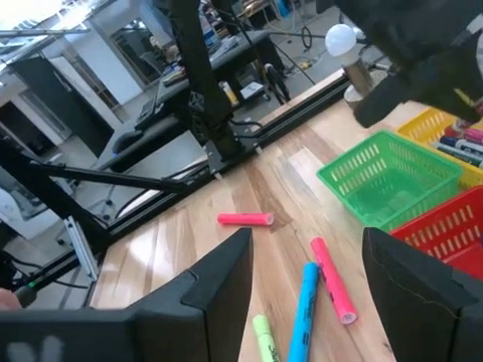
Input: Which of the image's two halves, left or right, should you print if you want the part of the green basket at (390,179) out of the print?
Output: Left
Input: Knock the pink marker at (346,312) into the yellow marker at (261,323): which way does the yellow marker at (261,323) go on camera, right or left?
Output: Left
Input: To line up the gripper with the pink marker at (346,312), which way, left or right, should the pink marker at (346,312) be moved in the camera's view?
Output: Left
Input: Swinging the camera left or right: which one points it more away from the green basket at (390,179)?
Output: Left
